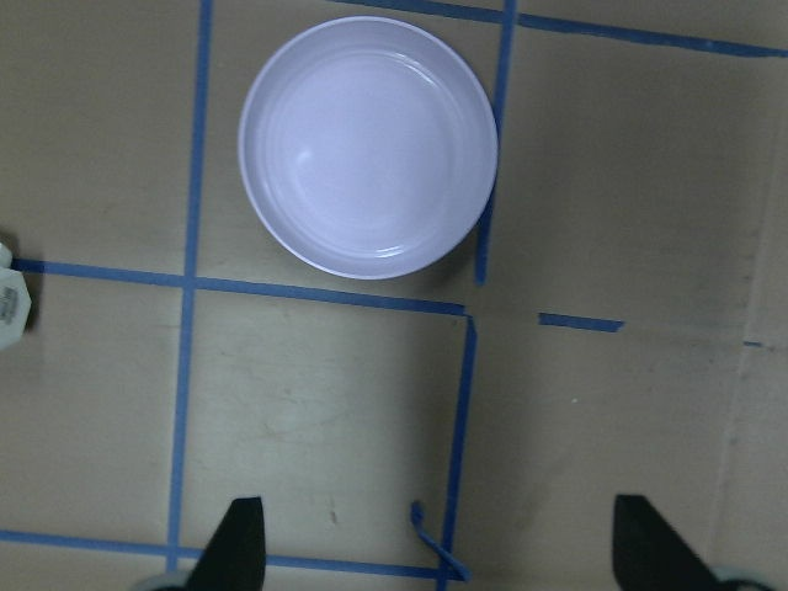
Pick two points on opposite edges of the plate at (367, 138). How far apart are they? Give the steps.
True size ≈ 20.2 cm
Opposite edges: (239, 148), (496, 148)
Size in pixels = 496 − 239 = 257 px
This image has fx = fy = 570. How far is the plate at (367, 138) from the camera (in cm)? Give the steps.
Depth = focal length × true size / size in pixels = 570 × 20.2 / 257 = 44.8 cm
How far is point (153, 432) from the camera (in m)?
0.495
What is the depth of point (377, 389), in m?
0.495
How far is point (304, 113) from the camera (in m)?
0.458
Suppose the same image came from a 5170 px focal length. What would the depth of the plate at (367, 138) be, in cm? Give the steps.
Depth = focal length × true size / size in pixels = 5170 × 20.2 / 257 = 406.4 cm
